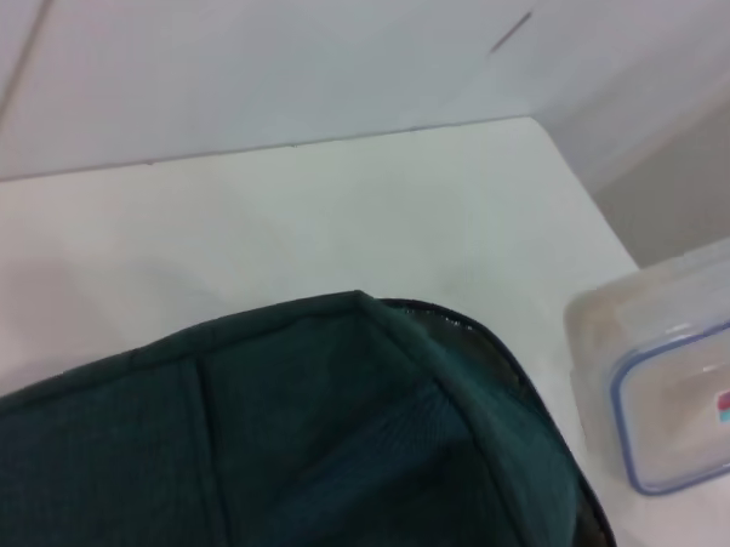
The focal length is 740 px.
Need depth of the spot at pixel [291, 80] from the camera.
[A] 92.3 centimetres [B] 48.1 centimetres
B
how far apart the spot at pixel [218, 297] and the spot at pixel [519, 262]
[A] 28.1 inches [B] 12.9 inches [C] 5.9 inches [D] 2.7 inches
B
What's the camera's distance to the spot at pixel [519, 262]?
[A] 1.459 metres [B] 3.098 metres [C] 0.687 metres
C
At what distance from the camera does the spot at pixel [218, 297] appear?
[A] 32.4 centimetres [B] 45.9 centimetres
B
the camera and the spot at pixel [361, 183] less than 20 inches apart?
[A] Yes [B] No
B
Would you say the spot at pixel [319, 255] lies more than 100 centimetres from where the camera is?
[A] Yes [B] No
B
